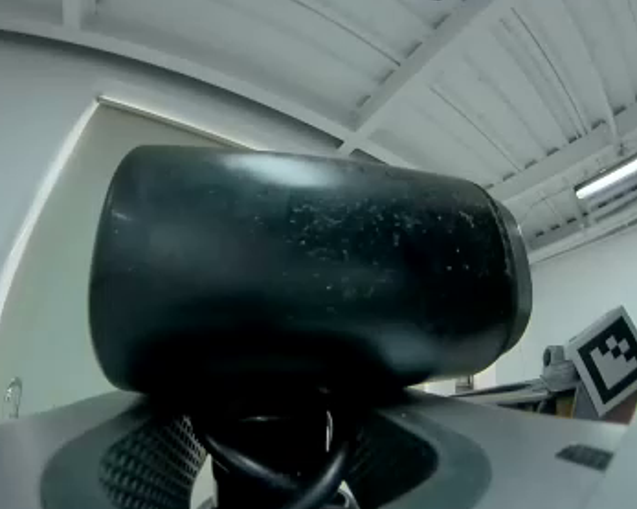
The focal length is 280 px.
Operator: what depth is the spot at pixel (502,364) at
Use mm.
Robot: 2827 millimetres.
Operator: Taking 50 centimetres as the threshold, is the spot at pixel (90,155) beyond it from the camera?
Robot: Yes.
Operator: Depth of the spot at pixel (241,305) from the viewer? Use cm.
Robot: 6.6 centimetres.
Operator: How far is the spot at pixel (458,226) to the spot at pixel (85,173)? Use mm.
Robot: 1676 millimetres.
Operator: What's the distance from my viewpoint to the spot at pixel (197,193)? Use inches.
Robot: 2.6 inches.
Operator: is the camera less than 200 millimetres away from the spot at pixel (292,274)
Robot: Yes.
